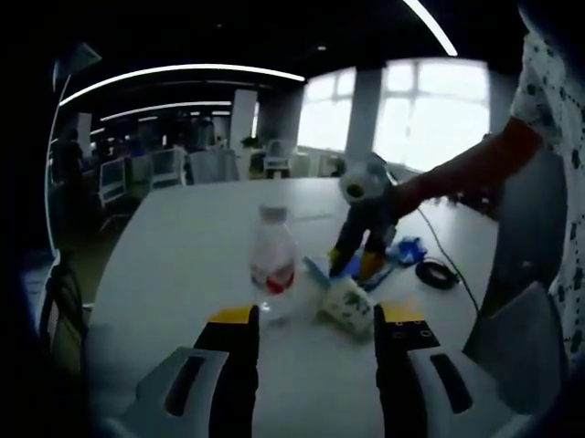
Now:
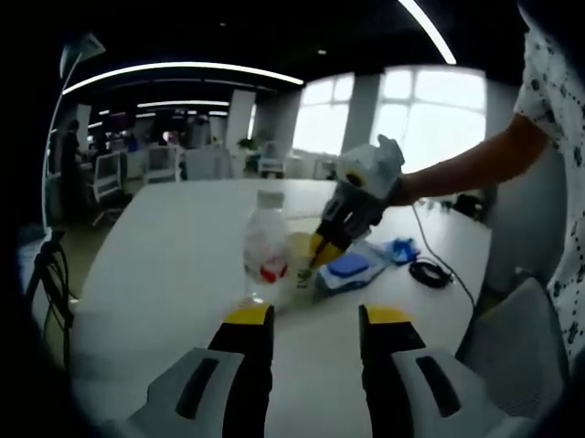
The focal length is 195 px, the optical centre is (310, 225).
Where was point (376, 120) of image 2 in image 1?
[380, 114]
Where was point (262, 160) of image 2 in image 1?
[267, 158]
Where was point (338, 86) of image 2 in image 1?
[340, 81]
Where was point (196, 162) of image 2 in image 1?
[201, 165]
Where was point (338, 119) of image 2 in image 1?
[342, 115]
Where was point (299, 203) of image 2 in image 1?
[306, 203]
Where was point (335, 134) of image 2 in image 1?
[338, 129]
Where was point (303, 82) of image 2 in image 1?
[305, 79]
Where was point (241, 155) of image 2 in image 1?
[246, 154]
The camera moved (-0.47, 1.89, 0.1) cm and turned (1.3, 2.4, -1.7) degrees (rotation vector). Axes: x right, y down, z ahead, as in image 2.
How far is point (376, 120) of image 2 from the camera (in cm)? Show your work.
Match in image 1: (380, 114)
Lens distortion: too large to triangulate
Depth ≈ 263.1 cm
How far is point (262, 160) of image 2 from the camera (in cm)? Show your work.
Match in image 1: (267, 158)
Lens distortion: small
Corrected for the turn = (267, 158) rotated by (-1.3, -2.4, 1.7) degrees = (261, 161)
Disparity in x = 261 - 262 = -1 px, too small to triangulate
Depth ≈ 300.5 cm
